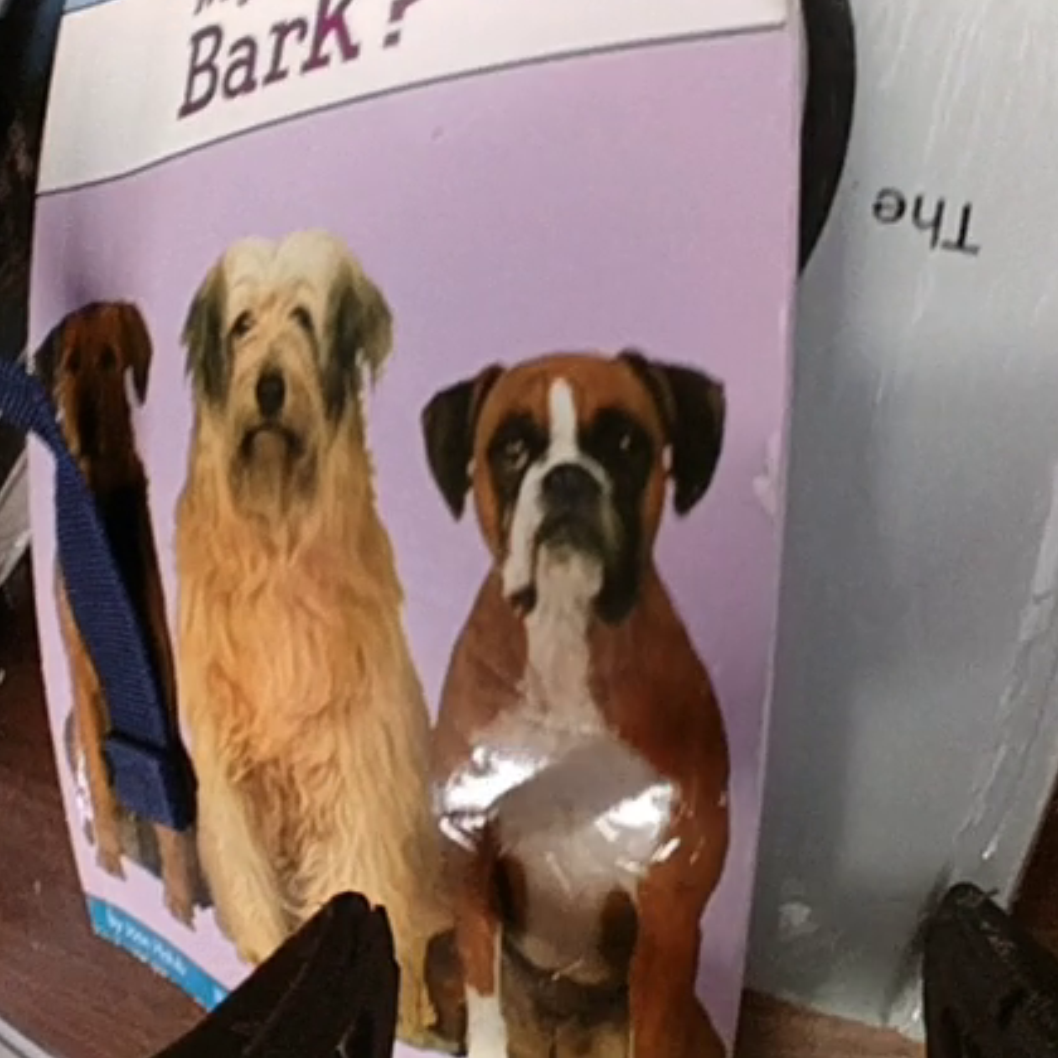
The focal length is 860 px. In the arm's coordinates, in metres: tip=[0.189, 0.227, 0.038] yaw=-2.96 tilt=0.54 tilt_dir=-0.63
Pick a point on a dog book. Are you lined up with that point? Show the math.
Dog book: at (432, 517)
Going straight down, the gripper lands at: (656, 941)
Gap right in the image ≈ -0.027 m
Gap up in the image ≈ 0.051 m
Image right, in the arm's axes = (cos(yaw), sin(yaw)) = (cos(-2.96), sin(-2.96)) = (-0.984, -0.181)
Image up, in the arm's axes = (-sin(yaw), cos(yaw)) = (0.181, -0.984)
Move = gap right × image right + gap up × image up = -0.027 × (-0.984, -0.181) + 0.051 × (0.181, -0.984) = (0.036, -0.045) m
Target = tip + move = (0.189, 0.227) + (0.036, -0.045) = (0.225, 0.182) m
Distance to move = √(0.036² + (-0.045)²) = 0.058 m
Lined up (within 0.02 m)? 0.058 ≥ 0.02, so no
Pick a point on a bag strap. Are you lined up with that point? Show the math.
Bag strap: at (64, 464)
Going straight down, the gripper lands at: (656, 941)
Gap right in the image ≈ -0.111 m
Gap up in the image ≈ 0.060 m
Image right, in the arm's axes = (cos(yaw), sin(yaw)) = (cos(-2.96), sin(-2.96)) = (-0.984, -0.181)
Image up, in the arm's axes = (-sin(yaw), cos(yaw)) = (0.181, -0.984)
Move = gap right × image right + gap up × image up = -0.111 × (-0.984, -0.181) + 0.060 × (0.181, -0.984) = (0.120, -0.039) m
Target = tip + move = (0.189, 0.227) + (0.120, -0.039) = (0.309, 0.188) m
Distance to move = √(0.120² + (-0.039)²) = 0.126 m
Lined up (within 0.02 m)? 0.126 ≥ 0.02, so no
